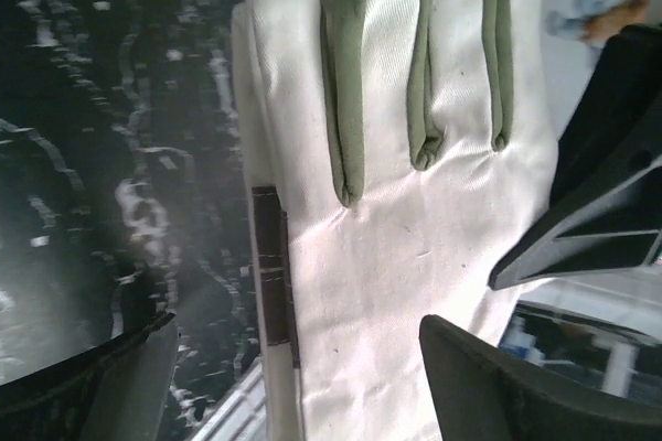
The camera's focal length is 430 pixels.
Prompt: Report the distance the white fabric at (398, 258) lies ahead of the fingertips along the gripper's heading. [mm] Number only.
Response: 45

